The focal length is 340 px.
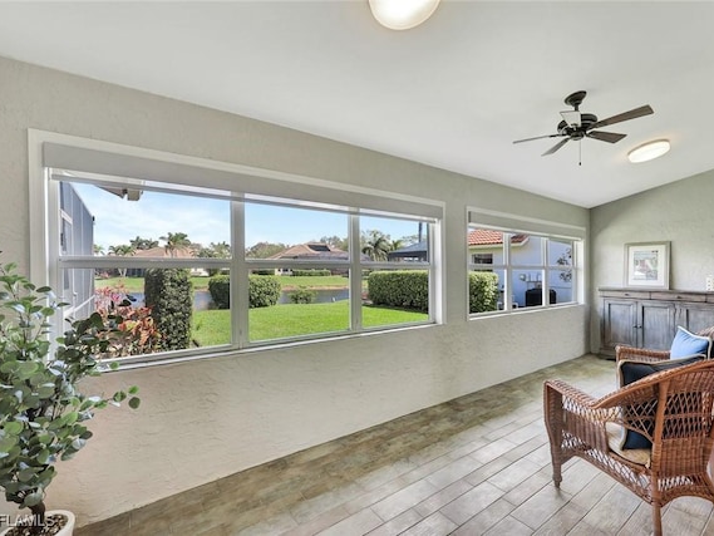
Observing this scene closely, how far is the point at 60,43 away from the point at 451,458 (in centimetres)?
330

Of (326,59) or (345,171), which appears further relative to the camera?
(345,171)

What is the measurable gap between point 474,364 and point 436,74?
2.91m

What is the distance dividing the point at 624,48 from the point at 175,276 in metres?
3.10

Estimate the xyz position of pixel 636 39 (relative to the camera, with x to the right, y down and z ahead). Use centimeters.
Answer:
(162, -132, 187)

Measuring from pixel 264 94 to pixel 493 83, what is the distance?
4.80 feet

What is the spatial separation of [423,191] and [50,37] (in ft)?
8.82

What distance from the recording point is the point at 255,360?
2391 millimetres

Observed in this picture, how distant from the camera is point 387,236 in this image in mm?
3203

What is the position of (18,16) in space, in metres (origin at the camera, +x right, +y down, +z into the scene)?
(-1.45, -1.08, 1.51)

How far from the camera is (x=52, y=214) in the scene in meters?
1.90

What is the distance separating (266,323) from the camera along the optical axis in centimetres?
256

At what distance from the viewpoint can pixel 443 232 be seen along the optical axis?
11.2 feet

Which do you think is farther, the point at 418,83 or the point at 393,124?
the point at 393,124

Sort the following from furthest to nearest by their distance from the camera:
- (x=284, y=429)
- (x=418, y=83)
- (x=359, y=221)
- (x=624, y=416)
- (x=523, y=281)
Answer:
1. (x=523, y=281)
2. (x=359, y=221)
3. (x=284, y=429)
4. (x=418, y=83)
5. (x=624, y=416)

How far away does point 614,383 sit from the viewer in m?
3.77

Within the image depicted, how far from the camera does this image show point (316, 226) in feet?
9.18

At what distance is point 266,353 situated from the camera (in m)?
2.43

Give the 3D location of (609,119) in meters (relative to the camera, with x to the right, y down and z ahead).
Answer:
(1.69, -0.98, 2.17)

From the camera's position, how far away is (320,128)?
2.55 meters

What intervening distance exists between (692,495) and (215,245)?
299cm

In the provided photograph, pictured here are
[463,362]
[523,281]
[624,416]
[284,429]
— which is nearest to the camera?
[624,416]

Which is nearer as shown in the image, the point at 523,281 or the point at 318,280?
the point at 318,280
